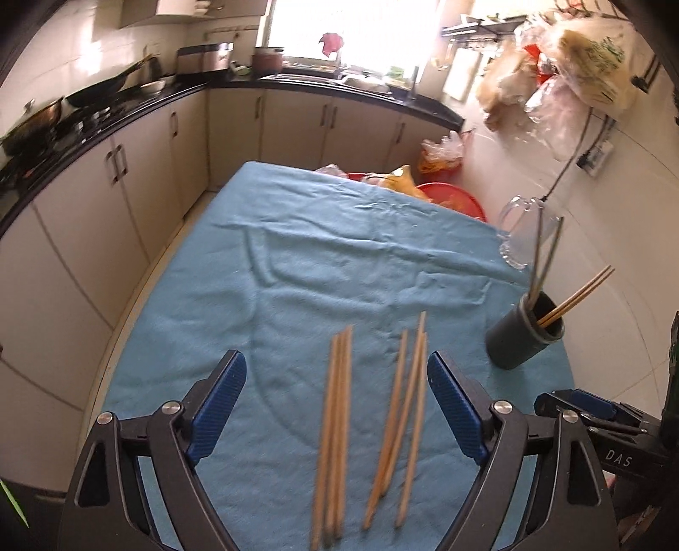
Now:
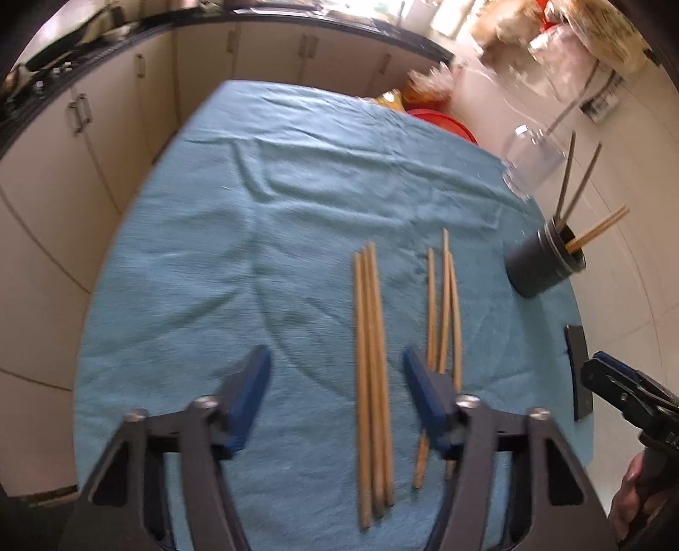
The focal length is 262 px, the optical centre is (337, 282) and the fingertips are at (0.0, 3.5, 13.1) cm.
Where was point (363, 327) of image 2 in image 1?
[332, 394]
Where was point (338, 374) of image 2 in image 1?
[308, 428]
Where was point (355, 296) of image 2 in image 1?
[329, 369]
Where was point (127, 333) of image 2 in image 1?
[149, 375]
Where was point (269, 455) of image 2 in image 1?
[243, 479]
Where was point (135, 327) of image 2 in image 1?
[155, 372]
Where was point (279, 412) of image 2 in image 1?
[257, 449]
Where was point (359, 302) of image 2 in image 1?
[331, 374]
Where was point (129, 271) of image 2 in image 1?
[155, 329]
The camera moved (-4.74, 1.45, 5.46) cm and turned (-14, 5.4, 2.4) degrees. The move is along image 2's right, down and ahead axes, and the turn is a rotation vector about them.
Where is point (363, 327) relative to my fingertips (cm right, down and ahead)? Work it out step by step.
Match in image 1: (332, 394)
Lens distortion: small
Corrected for the turn = (332, 394) rotated by (14, -5.4, -2.4) degrees = (311, 325)
Disparity in x = 311 − 363 = -52 px
Pixels from centre = 311 − 337 = -26 px
Depth = (focal length × move right − pixels from centre × move ahead) / disparity = (262 × (-4.74) − (-26) × 5.46) / (-52) = (-1241.88 − (-141.96)) / (-52) = -1099.92 / (-52) = 21.2 cm
Right of the camera = (x − centre x) × depth / focal length = (363 − 337) × 21.2 / 262 = 2.1 cm
Down from the camera = (y − centre y) × depth / focal length = (327 − 282) × 21.2 / 262 = 3.6 cm
Offset = (right, down, depth) − fingertips = (2.1, 3.6, 21.2) − (0.0, 3.5, 13.1) = (2.1, 0.1, 8.1) cm
Would the fingertips close on that exact spot? no
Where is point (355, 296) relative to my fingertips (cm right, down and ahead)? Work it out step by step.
Match in image 1: (329, 369)
Lens distortion: small
Corrected for the turn = (329, 369) rotated by (14, -5.4, -2.4) degrees = (307, 303)
Disparity in x = 307 − 355 = -48 px
Pixels from centre = 307 − 337 = -30 px
Depth = (focal length × move right − pixels from centre × move ahead) / disparity = (262 × (-4.74) − (-30) × 5.46) / (-48) = (-1241.88 − (-163.8)) / (-48) = -1078.08 / (-48) = 22.5 cm
Right of the camera = (x − centre x) × depth / focal length = (355 − 337) × 22.5 / 262 = 1.5 cm
Down from the camera = (y − centre y) × depth / focal length = (296 − 282) × 22.5 / 262 = 1.2 cm
Offset = (right, down, depth) − fingertips = (1.5, 1.2, 22.5) − (0.0, 3.5, 13.1) = (1.5, -2.3, 9.4) cm
Would the fingertips close on that exact spot? no
